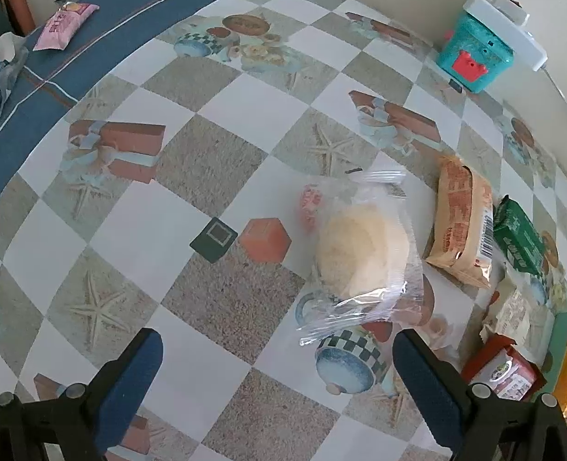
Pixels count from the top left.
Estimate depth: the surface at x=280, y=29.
24.9 centimeters

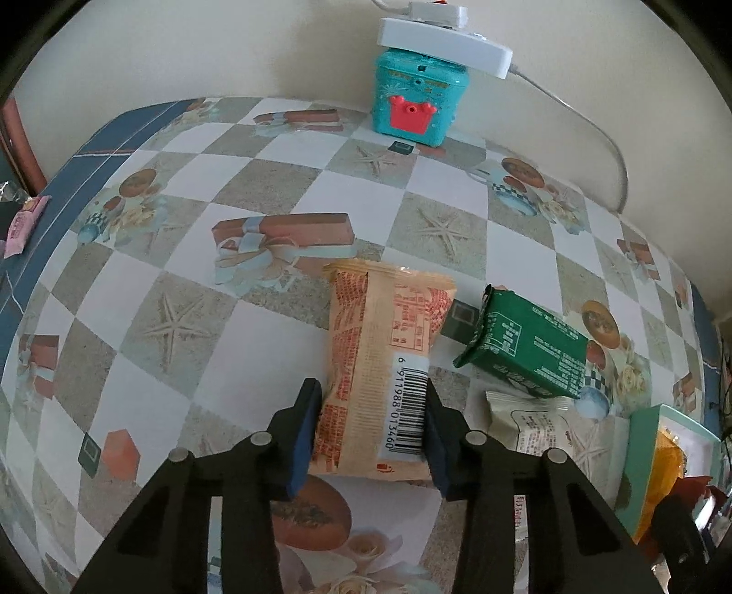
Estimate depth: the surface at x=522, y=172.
23.8 centimeters

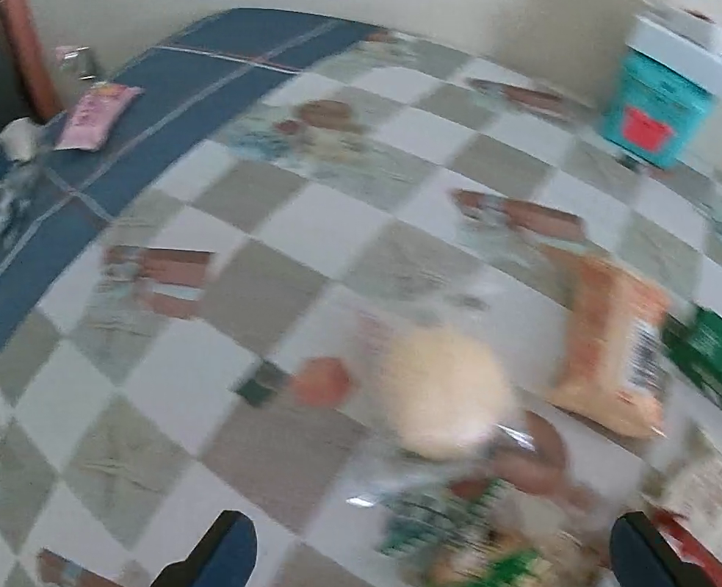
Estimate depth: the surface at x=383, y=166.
31.9 centimeters

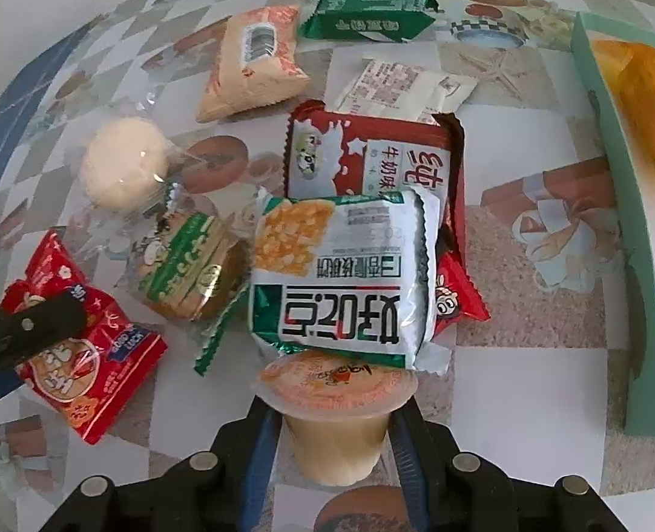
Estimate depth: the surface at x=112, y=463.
14.9 centimeters

